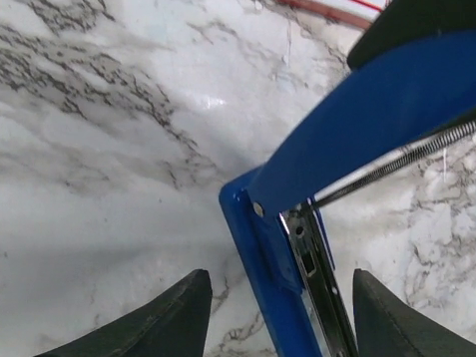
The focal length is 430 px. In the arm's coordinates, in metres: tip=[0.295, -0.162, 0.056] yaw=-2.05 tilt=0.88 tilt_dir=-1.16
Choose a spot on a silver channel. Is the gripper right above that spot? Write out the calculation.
Silver channel: at (310, 249)
Spot straight below the gripper: (219, 250)
Error right in the image ≈ 0.025 m
Error up in the image ≈ 0.003 m
Image right, in the arm's axes = (cos(yaw), sin(yaw)) = (cos(-2.05), sin(-2.05)) = (-0.461, -0.887)
Image up, in the arm's axes = (-sin(yaw), cos(yaw)) = (0.887, -0.461)
Move = error right * image right + error up * image up = 0.025 * (-0.461, -0.887) + 0.003 * (0.887, -0.461) = (-0.009, -0.024) m
New position = tip + move = (0.295, -0.162) + (-0.009, -0.024) = (0.286, -0.186) m
Distance to move = sqrt((-0.009)^2 + (-0.024)^2) = 0.026 m
Lined up (within 0.02 m)? 0.026 >= 0.02, so no
